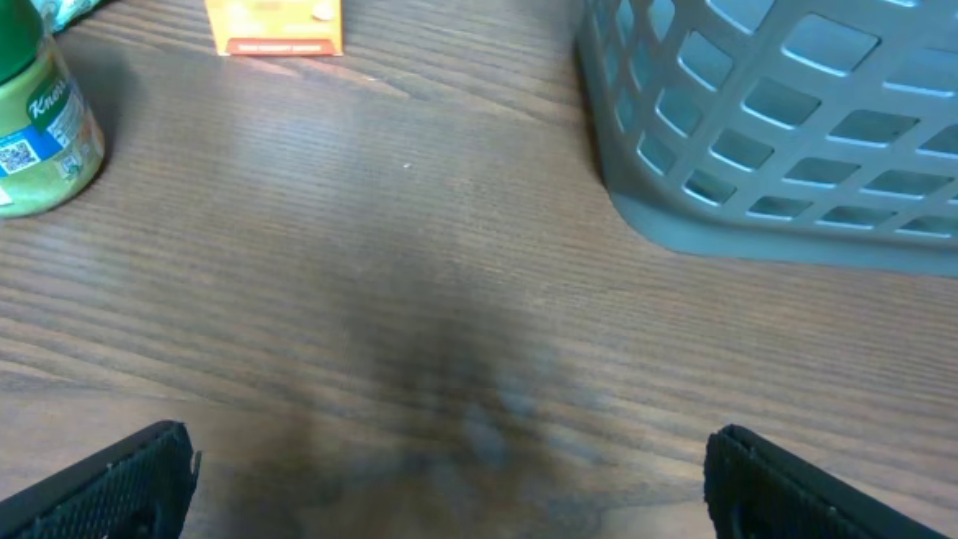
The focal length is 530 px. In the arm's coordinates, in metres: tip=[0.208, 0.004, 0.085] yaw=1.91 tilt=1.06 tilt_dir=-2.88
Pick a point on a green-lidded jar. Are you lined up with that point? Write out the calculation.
Green-lidded jar: pixel (12, 149)
Spot straight below the gripper: (403, 531)
Gap right in the picture ≈ -0.152 m
Gap up in the picture ≈ 0.116 m
Picture right, in the arm's axes = (cos(yaw), sin(yaw)) = (cos(1.91), sin(1.91)) = (-0.333, 0.943)
Picture up, in the arm's axes = (-sin(yaw), cos(yaw)) = (-0.943, -0.333)
Move = gap right · picture right + gap up · picture up = -0.152 · (-0.333, 0.943) + 0.116 · (-0.943, -0.333) = (-0.059, -0.182) m
New position = tip + move = (0.208, 0.004) + (-0.059, -0.182) = (0.149, -0.178) m
Length of the move = √((-0.059)² + (-0.182)²) = 0.191 m
Lined up (within 0.02 m)? 0.191 ≥ 0.02, so no
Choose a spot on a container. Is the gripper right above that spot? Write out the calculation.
Container: pixel (777, 76)
Spot straight below the gripper: (403, 531)
Gap right in the picture ≈ 0.108 m
Gap up in the picture ≈ 0.124 m
Picture right, in the arm's axes = (cos(yaw), sin(yaw)) = (cos(1.91), sin(1.91)) = (-0.333, 0.943)
Picture up, in the arm's axes = (-sin(yaw), cos(yaw)) = (-0.943, -0.333)
Move = gap right · picture right + gap up · picture up = 0.108 · (-0.333, 0.943) + 0.124 · (-0.943, -0.333) = (-0.153, 0.061) m
New position = tip + move = (0.208, 0.004) + (-0.153, 0.061) = (0.055, 0.065) m
Length of the move = √((-0.153)² + 0.061²) = 0.165 m
Lined up (within 0.02 m)? 0.165 ≥ 0.02, so no
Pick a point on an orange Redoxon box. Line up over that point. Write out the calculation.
Orange Redoxon box: pixel (274, 7)
Spot straight below the gripper: (403, 531)
Gap right in the picture ≈ -0.082 m
Gap up in the picture ≈ 0.235 m
Picture right, in the arm's axes = (cos(yaw), sin(yaw)) = (cos(1.91), sin(1.91)) = (-0.333, 0.943)
Picture up, in the arm's axes = (-sin(yaw), cos(yaw)) = (-0.943, -0.333)
Move = gap right · picture right + gap up · picture up = -0.082 · (-0.333, 0.943) + 0.235 · (-0.943, -0.333) = (-0.194, -0.156) m
New position = tip + move = (0.208, 0.004) + (-0.194, -0.156) = (0.014, -0.152) m
Length of the move = √((-0.194)² + (-0.156)²) = 0.249 m
Lined up already (within 0.02 m)? 0.249 ≥ 0.02, so no
